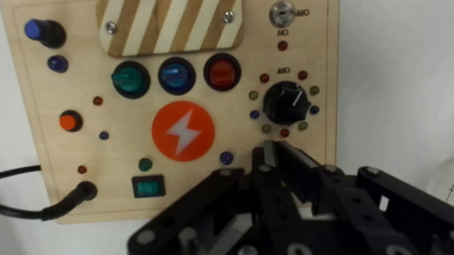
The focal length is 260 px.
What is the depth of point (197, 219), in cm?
9.3
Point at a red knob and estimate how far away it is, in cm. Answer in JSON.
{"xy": [222, 73], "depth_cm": 15.4}
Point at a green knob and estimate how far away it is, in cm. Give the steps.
Location: (130, 79)
Edges: (117, 66), (145, 93)
Size in pixels = sqrt((145 - 117)^2 + (93 - 66)^2) = 39 px
Real size ≈ 2.3 cm
Distance from the camera = focal length * real size / size in pixels = 260 * 2.3 / 39 = 15.3 cm
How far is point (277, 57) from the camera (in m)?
0.154
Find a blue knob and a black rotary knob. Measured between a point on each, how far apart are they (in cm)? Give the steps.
Blue knob: pixel (176, 75), depth ≈ 15.4 cm
Black rotary knob: pixel (285, 104), depth ≈ 14.6 cm
Gap in the image plane ≈ 6.5 cm
Depth gap = 15.4 - 14.6 = 0.8 cm
Distance = sqrt(gap in the image plane^2 + depth gap^2) = sqrt(6.5^2 + 0.8^2) = 6.5 cm
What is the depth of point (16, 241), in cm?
21.9
